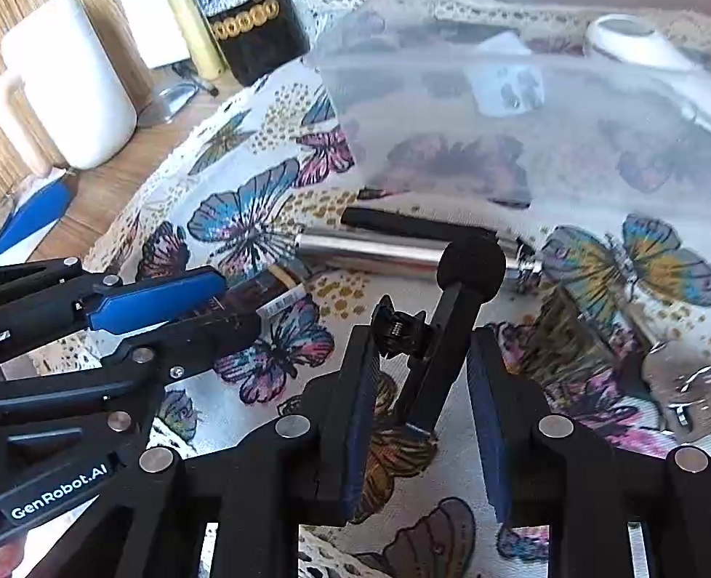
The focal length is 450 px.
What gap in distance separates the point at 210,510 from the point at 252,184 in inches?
7.75

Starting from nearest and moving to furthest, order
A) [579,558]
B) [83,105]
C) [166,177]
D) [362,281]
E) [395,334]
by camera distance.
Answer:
1. [579,558]
2. [395,334]
3. [362,281]
4. [166,177]
5. [83,105]

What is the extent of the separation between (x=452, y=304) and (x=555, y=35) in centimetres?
25.2

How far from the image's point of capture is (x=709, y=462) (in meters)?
0.06

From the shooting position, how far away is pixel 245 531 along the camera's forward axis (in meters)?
0.06

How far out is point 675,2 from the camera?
0.612 feet

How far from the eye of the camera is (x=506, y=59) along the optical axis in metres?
0.12

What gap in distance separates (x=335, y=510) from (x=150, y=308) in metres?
0.12

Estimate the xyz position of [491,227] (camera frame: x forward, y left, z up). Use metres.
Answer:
(0.177, -0.056, 0.025)

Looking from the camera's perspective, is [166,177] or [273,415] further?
[166,177]

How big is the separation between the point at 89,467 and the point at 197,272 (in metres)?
0.10

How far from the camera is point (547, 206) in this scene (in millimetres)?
175

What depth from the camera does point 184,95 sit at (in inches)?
14.83

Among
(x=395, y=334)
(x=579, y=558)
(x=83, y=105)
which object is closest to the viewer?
(x=579, y=558)

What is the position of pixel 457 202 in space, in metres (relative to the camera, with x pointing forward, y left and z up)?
(0.191, -0.045, 0.038)

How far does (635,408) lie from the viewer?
0.12 m

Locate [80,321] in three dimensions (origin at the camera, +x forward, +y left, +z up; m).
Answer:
(0.152, 0.108, -0.016)

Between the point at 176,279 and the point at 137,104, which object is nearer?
the point at 176,279

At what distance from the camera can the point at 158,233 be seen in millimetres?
224

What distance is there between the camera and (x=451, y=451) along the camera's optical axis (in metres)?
0.14

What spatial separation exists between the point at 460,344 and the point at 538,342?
0.03 m

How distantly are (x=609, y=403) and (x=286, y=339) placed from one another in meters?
0.12

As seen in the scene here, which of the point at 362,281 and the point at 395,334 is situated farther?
the point at 362,281
